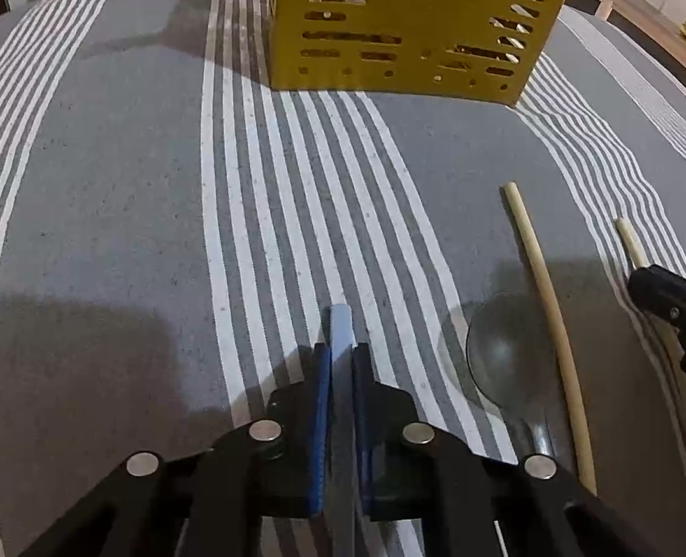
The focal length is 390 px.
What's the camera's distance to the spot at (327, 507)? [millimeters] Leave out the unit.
101
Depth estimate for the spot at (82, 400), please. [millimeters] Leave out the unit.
101
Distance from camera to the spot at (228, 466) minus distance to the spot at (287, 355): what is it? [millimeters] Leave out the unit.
-57
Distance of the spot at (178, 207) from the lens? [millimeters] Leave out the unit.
140
